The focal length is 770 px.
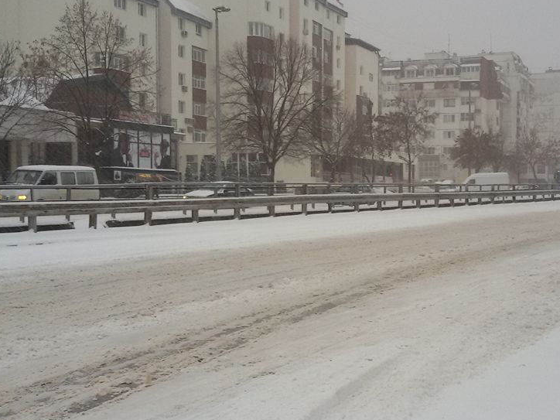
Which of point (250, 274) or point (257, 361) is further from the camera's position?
point (250, 274)

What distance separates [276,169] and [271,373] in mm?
64812

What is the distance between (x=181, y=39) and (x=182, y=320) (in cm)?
6209

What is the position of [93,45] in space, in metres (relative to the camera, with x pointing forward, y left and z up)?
(43.75, 10.25, 9.10)

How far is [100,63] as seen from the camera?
147ft

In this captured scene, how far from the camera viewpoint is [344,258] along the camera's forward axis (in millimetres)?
13583

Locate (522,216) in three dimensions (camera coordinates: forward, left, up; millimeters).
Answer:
(28331, -9172, -231)

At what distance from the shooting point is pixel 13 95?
44500 mm

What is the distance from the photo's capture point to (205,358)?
6.36 m

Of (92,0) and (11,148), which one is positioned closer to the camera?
(11,148)

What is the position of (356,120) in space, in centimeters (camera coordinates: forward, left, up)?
(6547, -660, 768)

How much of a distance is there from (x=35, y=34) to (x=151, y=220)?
1790 inches

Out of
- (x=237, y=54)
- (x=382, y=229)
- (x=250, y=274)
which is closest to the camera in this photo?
(x=250, y=274)

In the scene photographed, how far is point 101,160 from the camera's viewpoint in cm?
4677

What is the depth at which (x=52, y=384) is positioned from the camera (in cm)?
565

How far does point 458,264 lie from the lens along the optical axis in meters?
12.7

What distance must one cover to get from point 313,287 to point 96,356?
4.22 m

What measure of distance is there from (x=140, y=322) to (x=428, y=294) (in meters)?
3.65

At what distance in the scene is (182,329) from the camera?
296 inches

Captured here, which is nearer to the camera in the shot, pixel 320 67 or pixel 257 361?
pixel 257 361

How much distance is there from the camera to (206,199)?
24.5 meters

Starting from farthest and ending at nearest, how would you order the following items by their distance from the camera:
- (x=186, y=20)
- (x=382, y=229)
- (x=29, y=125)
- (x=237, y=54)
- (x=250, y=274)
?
(x=186, y=20) > (x=237, y=54) > (x=29, y=125) > (x=382, y=229) > (x=250, y=274)

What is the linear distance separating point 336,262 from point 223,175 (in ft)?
144
